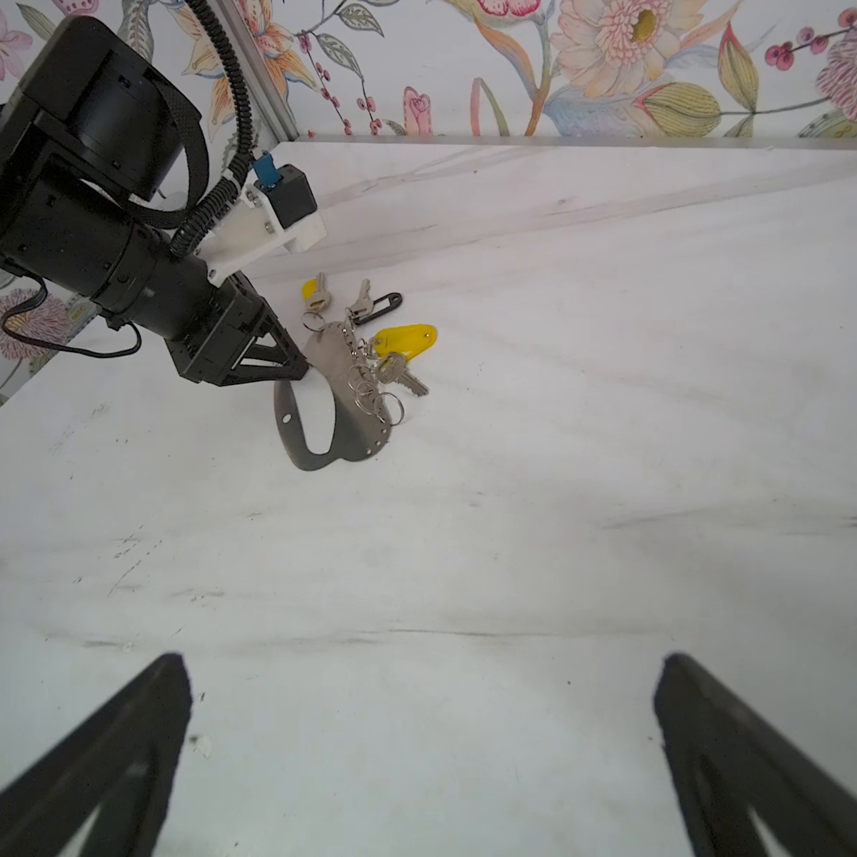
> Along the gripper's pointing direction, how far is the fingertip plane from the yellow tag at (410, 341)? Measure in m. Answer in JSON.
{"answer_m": 0.302}
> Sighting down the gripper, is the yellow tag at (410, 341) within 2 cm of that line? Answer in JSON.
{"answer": false}
